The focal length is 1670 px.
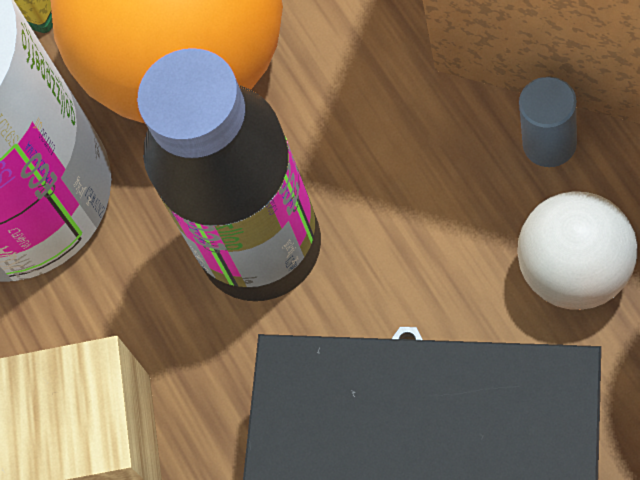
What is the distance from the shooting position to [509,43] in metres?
0.579

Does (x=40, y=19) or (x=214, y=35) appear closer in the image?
(x=214, y=35)

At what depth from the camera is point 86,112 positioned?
0.635m

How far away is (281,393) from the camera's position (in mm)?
527

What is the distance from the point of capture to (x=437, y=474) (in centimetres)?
51.0

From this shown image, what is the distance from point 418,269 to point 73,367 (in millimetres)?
127

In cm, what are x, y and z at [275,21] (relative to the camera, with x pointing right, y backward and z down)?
(-1.6, -59.0, -7.7)

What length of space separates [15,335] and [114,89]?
0.322 feet

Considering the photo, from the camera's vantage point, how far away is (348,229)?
0.601 m

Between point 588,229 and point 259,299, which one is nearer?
point 588,229

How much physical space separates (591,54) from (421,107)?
2.96 inches

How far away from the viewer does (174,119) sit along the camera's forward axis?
0.492m

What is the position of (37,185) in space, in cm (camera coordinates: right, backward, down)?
(-9.4, -55.7, -1.8)

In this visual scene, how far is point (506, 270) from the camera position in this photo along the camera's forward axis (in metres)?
0.586

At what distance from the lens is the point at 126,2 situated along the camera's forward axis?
0.564 meters

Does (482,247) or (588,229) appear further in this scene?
(482,247)

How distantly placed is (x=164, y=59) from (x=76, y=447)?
130mm
